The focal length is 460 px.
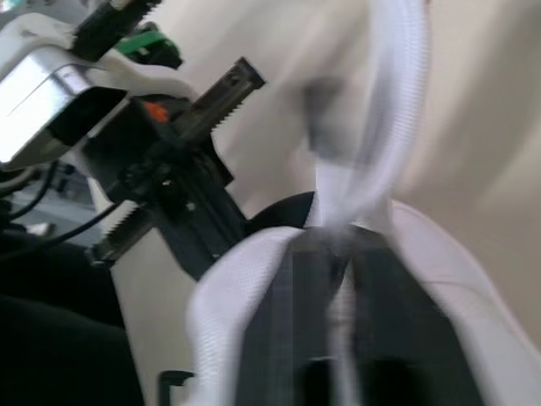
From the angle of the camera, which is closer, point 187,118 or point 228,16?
point 187,118

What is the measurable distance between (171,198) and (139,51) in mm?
82

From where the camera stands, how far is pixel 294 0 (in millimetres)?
286

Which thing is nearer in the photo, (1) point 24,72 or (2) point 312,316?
(2) point 312,316

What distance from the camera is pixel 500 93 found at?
0.524 ft

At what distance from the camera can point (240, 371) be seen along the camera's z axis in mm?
71

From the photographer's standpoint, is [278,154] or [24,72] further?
[278,154]

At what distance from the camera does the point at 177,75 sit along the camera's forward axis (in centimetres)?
19.7

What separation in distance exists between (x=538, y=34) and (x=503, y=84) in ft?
0.070

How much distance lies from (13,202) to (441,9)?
1.103 feet

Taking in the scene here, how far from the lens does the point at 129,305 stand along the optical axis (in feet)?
1.006

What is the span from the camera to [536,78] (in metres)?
0.152

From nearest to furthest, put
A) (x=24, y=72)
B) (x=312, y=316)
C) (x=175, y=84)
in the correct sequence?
(x=312, y=316), (x=24, y=72), (x=175, y=84)

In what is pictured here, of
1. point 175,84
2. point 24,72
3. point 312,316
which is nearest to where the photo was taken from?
point 312,316

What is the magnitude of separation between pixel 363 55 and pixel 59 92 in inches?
5.64

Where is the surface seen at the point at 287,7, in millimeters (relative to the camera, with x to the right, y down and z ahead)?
(11, -125, 290)

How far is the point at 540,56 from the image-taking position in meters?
0.154

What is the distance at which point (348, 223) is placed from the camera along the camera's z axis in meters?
0.099

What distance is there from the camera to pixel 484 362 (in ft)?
0.236

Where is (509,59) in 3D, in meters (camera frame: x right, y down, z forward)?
(0.089, -0.053, 0.162)

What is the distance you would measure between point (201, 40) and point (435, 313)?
0.336 metres

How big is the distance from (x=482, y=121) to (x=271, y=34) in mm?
171

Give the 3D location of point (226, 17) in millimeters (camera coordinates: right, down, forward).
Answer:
(-33, -140, 346)
